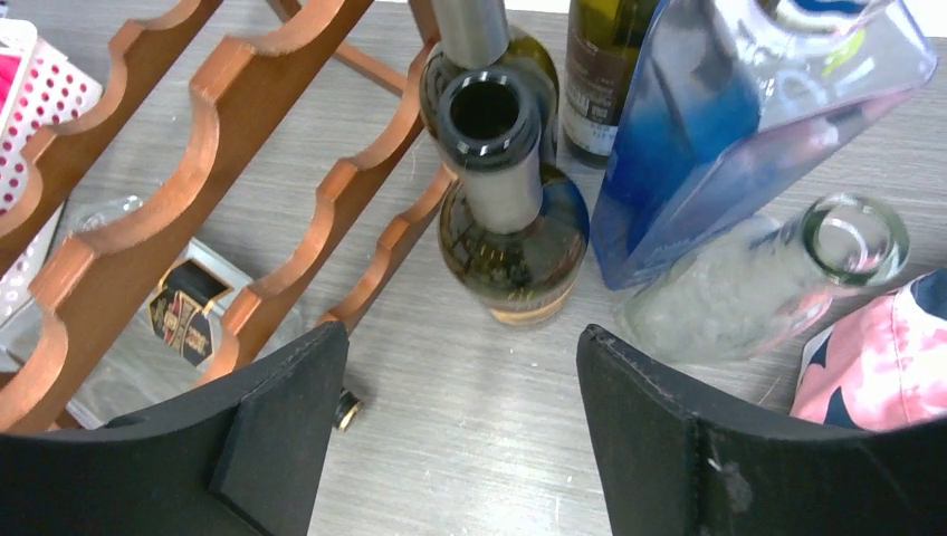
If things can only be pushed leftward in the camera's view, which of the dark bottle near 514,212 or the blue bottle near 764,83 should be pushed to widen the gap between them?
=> the dark bottle
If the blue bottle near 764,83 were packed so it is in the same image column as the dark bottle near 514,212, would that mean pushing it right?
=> no
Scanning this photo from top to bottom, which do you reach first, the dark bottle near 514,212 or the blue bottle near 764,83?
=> the blue bottle
